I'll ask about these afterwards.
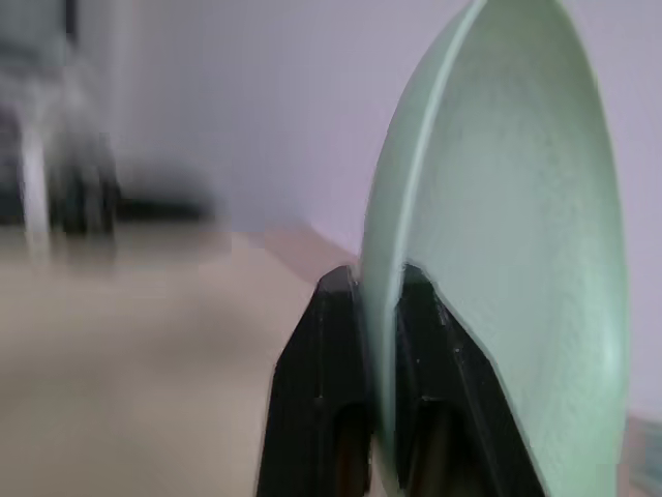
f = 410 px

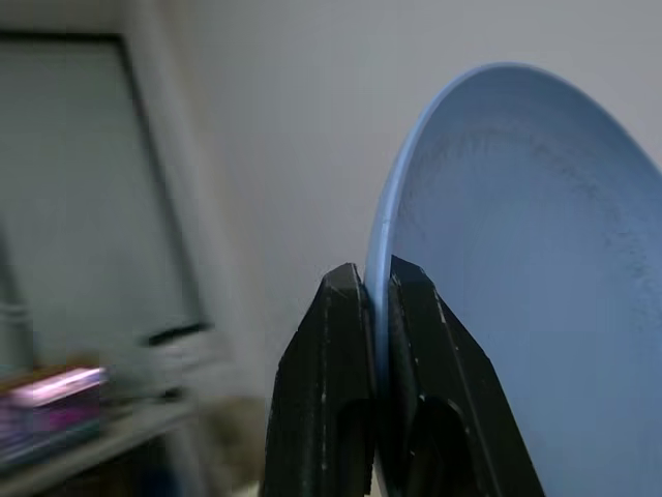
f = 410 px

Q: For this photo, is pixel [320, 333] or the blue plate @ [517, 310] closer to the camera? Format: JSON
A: {"value": "pixel [320, 333]"}
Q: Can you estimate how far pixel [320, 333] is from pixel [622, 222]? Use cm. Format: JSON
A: {"value_cm": 18.4}
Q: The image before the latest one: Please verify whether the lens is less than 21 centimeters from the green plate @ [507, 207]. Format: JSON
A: {"value": true}
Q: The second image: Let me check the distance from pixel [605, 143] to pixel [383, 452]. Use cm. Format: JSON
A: {"value_cm": 17.3}
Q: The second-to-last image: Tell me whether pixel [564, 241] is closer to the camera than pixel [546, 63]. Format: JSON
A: {"value": false}
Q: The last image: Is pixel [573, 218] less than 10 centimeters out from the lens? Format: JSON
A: {"value": false}
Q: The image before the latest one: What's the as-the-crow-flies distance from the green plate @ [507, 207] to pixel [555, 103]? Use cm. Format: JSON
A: {"value_cm": 4.5}
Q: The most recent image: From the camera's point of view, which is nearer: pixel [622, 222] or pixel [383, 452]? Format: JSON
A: {"value": "pixel [383, 452]"}
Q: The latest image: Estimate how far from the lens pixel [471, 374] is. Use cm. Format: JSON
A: {"value_cm": 6.3}
